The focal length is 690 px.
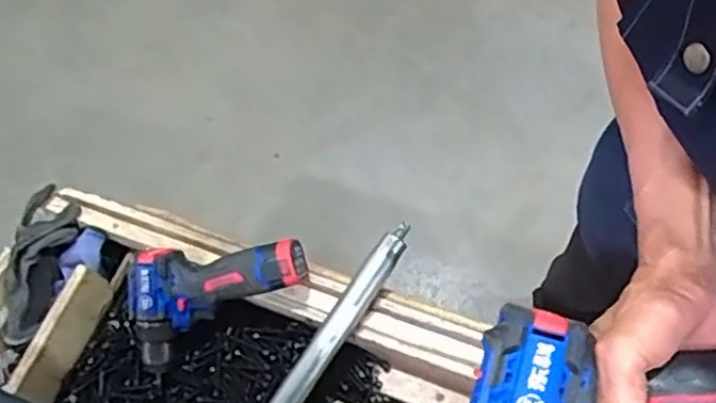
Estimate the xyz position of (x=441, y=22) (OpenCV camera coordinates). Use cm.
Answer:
(21.3, -45.3, 174.1)

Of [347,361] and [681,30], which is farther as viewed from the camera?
[347,361]

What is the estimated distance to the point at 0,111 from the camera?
166.2 centimetres

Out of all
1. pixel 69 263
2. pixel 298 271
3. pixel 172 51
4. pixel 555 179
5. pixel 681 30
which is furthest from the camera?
pixel 172 51

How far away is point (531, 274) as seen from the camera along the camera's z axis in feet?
4.572

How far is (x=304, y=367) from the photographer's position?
2.495ft

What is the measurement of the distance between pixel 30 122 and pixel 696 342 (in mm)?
1597

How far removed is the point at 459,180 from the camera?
4.927 ft

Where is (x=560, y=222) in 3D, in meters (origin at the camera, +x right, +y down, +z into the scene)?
(0.420, 0.043, 1.411)

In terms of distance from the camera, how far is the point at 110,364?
835 millimetres

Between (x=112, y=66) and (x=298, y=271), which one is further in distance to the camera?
(x=112, y=66)

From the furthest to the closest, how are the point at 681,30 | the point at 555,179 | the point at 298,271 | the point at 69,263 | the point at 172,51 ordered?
1. the point at 172,51
2. the point at 555,179
3. the point at 69,263
4. the point at 298,271
5. the point at 681,30

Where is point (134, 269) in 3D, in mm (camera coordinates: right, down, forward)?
(-245, 74, 788)

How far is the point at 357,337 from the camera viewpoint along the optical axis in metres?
0.800

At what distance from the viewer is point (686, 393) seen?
14.99 inches

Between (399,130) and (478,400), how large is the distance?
1.221m

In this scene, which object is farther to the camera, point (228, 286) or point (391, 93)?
point (391, 93)

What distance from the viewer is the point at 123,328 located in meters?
0.857

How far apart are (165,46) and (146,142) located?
0.234 meters

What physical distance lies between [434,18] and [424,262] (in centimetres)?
67.0

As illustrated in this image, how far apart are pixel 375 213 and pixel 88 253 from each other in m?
0.682

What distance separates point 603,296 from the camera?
2.734 ft

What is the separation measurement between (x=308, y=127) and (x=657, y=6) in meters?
1.443
